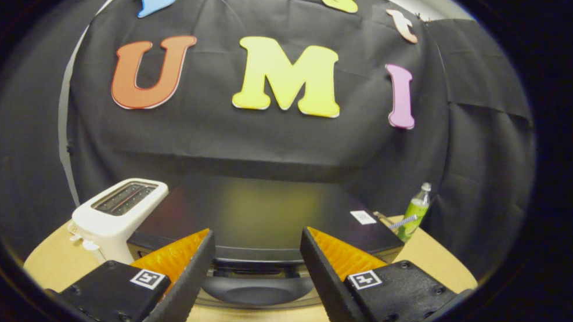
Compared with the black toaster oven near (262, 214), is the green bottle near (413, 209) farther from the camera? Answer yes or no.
Yes.
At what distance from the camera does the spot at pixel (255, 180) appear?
0.361 m.
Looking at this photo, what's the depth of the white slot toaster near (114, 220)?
0.170 m.
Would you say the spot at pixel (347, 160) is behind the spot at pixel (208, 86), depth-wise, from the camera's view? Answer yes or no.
Yes.
